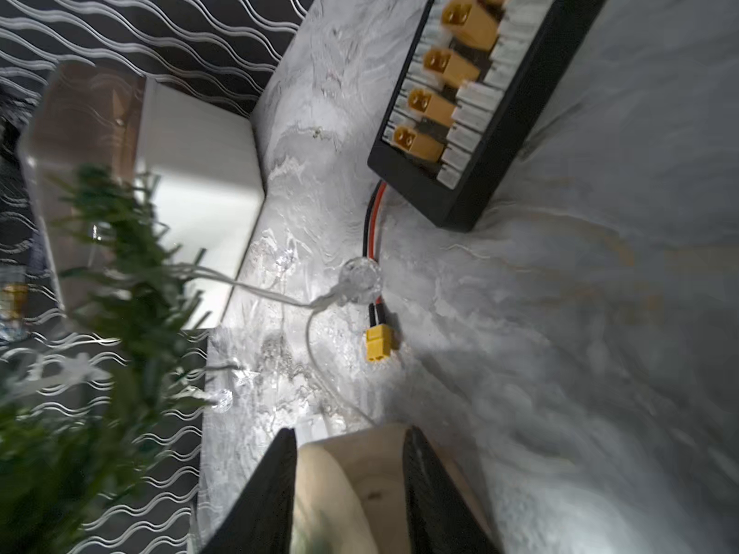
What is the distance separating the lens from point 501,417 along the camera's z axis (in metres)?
0.12

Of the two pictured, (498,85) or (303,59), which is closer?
(498,85)

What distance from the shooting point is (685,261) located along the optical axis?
83 mm

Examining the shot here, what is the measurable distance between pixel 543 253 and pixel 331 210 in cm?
16.1

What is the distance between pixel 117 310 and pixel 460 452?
13.2 cm

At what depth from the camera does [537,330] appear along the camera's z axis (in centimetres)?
11.1

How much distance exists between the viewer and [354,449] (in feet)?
0.41

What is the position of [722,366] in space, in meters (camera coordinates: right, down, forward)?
(0.082, 0.020, 0.077)

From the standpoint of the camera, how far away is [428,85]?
0.440ft

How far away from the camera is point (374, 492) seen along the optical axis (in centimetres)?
11.0

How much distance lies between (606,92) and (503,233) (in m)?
0.05

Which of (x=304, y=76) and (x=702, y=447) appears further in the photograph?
(x=304, y=76)

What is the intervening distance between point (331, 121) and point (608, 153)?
0.656 feet

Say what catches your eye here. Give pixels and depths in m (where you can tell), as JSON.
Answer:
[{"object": "black connector board", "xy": [475, 111], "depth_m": 0.116}, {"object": "string lights", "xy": [360, 284]}, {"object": "worktop", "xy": [596, 334], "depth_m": 0.097}, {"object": "yellow plug", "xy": [378, 343], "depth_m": 0.166}]

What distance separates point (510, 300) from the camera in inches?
4.69

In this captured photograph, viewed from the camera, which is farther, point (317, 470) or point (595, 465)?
point (317, 470)

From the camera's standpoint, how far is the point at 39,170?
0.871 feet

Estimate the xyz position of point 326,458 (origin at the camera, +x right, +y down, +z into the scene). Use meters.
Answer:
(-0.017, 0.068, 0.125)
